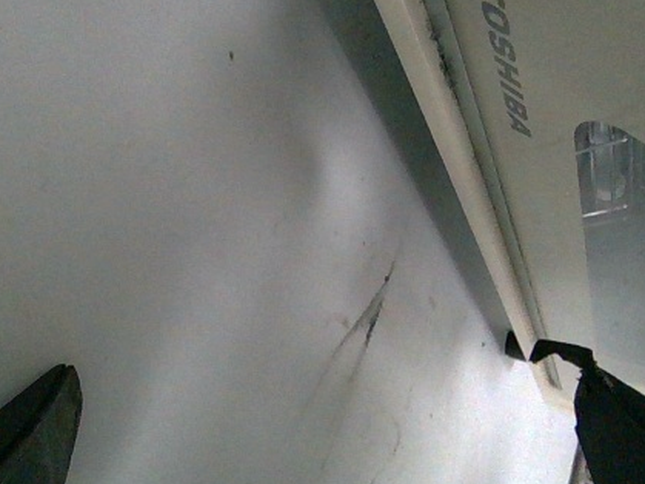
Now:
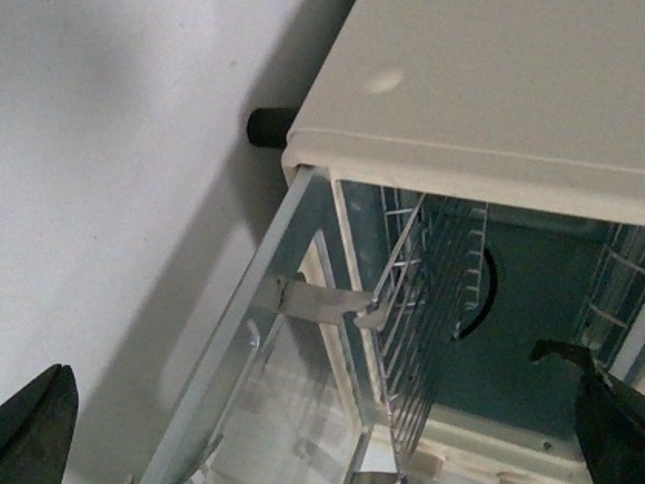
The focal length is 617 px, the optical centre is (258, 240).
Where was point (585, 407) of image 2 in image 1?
on the gripper
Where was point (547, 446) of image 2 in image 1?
out of view
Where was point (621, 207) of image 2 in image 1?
out of view
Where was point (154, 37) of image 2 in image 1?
out of view
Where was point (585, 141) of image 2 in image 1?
out of view
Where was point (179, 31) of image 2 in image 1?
out of view
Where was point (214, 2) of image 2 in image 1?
out of view
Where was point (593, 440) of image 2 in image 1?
on the gripper
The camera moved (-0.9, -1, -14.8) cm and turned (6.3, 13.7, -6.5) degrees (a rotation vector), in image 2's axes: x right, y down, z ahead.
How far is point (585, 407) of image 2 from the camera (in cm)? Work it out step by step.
In image 1: it moves with the camera, so can't triangulate
Estimated depth ≈ 9.7 cm
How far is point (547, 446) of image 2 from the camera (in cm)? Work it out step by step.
In image 1: out of view, so can't triangulate
Estimated depth ≈ 42.2 cm
